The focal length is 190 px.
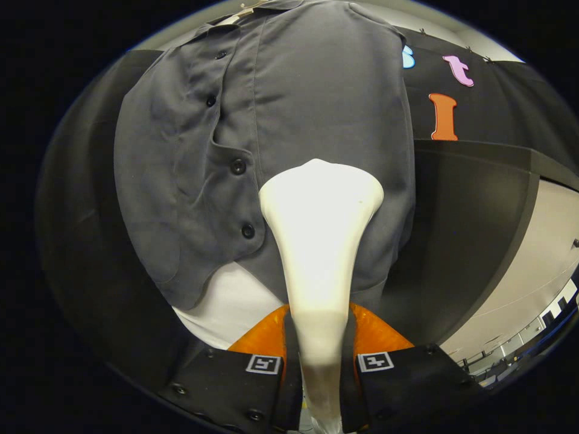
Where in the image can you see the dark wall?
(471, 229)

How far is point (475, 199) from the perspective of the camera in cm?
9.5

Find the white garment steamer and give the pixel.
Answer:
(318, 241)

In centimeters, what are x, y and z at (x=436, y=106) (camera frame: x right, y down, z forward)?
(69.9, -65.3, 59.4)

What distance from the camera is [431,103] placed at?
0.596 meters

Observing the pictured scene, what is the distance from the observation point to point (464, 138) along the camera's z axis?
23.96 inches

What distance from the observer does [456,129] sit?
1.990ft

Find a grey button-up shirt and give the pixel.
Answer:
(303, 108)

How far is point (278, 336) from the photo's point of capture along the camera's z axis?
0.094 m

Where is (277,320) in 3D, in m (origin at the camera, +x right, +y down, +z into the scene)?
(-0.011, 0.079, 0.112)

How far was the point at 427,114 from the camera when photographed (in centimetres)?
63.4

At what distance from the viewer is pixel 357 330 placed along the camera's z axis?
0.300ft

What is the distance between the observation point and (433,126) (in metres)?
0.654

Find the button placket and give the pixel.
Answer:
[237, 166]
